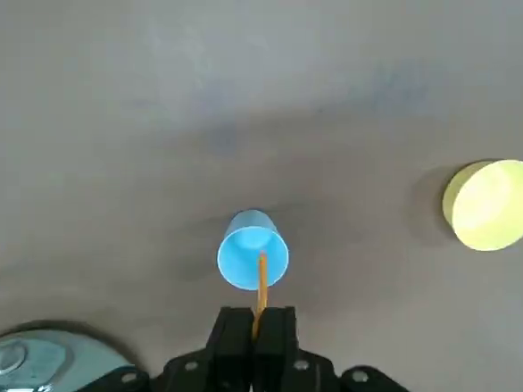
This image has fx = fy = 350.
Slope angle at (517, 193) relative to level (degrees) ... 65
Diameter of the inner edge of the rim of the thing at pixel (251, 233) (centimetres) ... 7
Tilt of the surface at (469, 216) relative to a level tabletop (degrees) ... 13
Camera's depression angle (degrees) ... 73
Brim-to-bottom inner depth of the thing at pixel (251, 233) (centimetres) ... 8
